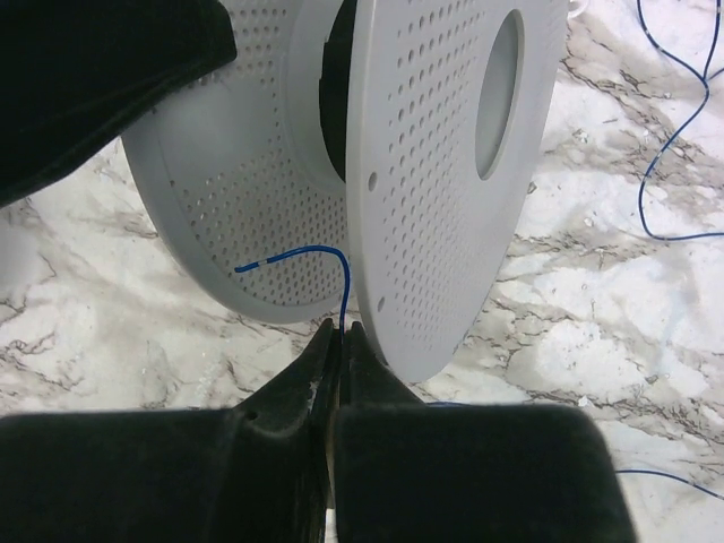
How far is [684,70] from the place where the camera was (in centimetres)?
27.3

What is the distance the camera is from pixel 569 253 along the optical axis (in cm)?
26.9

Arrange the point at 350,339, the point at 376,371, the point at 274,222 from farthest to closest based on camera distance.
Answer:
1. the point at 274,222
2. the point at 350,339
3. the point at 376,371

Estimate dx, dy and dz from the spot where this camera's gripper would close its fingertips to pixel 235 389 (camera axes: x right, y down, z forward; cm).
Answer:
(-7.2, 5.0, 11.7)

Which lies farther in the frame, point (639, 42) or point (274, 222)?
point (639, 42)

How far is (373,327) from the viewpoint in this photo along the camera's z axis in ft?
0.348

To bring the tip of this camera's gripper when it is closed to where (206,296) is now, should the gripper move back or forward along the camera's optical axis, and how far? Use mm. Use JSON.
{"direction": "forward", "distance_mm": 119}

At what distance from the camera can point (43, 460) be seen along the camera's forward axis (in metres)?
0.031

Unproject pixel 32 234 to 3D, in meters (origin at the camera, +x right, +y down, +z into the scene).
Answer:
(-0.204, -0.024, 0.268)

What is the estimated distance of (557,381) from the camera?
268 mm

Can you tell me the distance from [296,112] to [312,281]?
6.1cm

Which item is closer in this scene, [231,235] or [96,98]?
[96,98]

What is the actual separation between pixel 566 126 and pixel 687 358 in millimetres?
160

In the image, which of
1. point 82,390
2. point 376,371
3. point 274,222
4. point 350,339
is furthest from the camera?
point 82,390

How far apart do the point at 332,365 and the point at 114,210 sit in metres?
0.227

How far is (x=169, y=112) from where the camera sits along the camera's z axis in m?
0.107

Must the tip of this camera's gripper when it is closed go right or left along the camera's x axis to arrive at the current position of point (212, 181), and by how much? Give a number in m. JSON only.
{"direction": "left", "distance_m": 0.037}

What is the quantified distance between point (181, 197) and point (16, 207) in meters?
0.225

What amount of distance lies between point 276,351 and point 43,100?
20.5cm

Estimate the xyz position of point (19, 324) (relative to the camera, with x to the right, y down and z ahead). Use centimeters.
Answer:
(-21.0, 3.0, 26.6)

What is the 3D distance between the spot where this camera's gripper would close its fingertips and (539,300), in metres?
0.163

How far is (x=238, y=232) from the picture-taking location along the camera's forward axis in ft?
0.440

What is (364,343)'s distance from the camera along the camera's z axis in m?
0.119

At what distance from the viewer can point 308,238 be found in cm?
16.1

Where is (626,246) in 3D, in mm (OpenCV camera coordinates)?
(160, -18, 270)

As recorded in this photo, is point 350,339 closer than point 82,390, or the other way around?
point 350,339

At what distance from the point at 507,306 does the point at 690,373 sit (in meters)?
0.121
